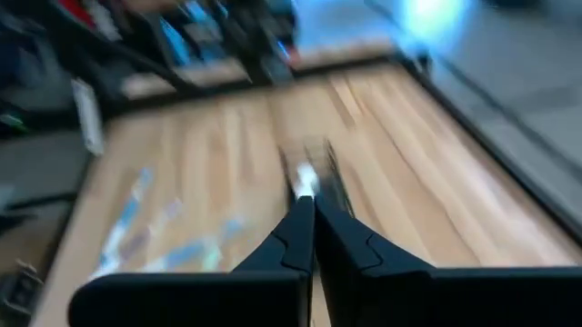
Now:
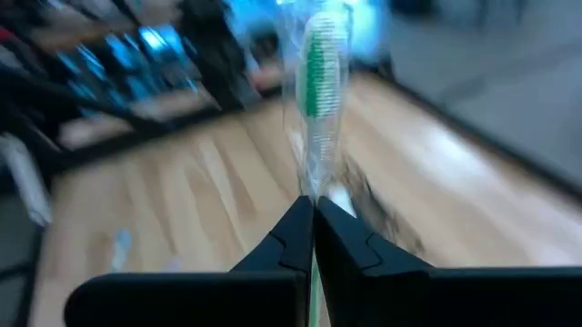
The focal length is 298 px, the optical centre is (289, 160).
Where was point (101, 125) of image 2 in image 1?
[152, 82]
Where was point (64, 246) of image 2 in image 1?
[105, 173]
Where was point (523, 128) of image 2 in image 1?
out of view
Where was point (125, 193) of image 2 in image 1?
[158, 141]
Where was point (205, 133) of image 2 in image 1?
[233, 102]
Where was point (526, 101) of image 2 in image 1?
out of view
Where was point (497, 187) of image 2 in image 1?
[485, 199]
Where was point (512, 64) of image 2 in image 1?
out of view
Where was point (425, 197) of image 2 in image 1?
[407, 194]
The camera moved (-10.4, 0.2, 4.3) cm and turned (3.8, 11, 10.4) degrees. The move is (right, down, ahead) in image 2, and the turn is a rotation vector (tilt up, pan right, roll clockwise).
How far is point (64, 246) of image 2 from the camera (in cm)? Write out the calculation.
Same point in image 1: (105, 173)
Lens distortion: small
Corrected for the turn = (105, 173) rotated by (-3.8, -11, -10.4) degrees = (21, 241)
Parallax in x = 21 - 64 = -43 px
Pixels from centre = 21 - 289 = -268 px
Depth = (focal length * move right - pixels from centre * move ahead) / parallax = (298 * (-10.4) - (-268) * 4.3) / (-43) = (-3099.2 - (-1152.4)) / (-43) = -1946.8 / (-43) = 45.3 cm
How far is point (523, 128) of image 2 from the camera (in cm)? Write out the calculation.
Same point in image 1: out of view, so can't triangulate
Estimated depth ≈ 178.0 cm
